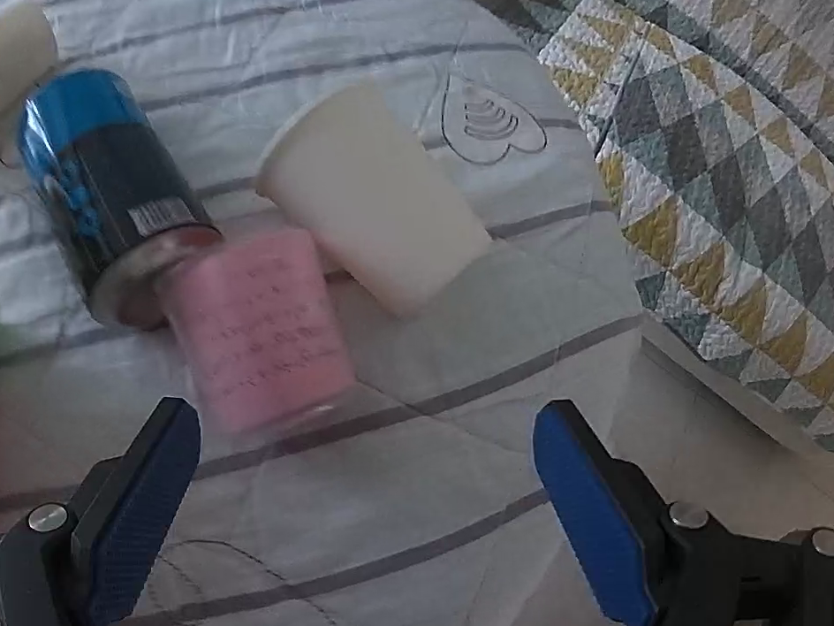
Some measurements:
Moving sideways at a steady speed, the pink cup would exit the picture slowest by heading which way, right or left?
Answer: Right.
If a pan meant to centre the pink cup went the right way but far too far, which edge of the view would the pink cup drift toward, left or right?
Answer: Right.
